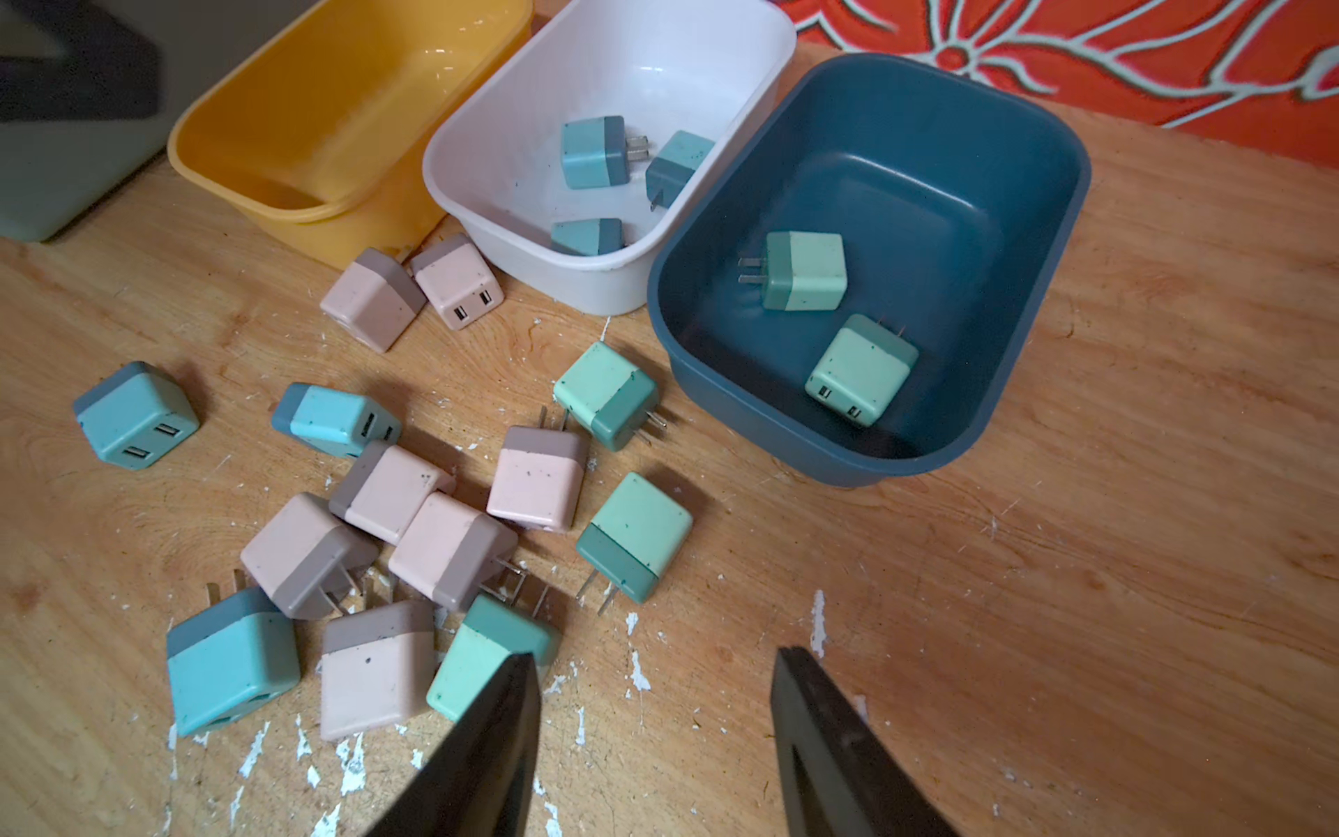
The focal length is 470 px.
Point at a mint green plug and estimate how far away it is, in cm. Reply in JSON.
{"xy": [862, 370], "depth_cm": 24.9}
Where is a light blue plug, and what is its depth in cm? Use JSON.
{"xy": [332, 420], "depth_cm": 24.1}
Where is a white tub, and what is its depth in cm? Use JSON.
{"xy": [676, 65], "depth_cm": 39.1}
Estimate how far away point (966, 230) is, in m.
0.32
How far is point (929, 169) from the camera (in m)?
0.32
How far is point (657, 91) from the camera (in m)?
0.39
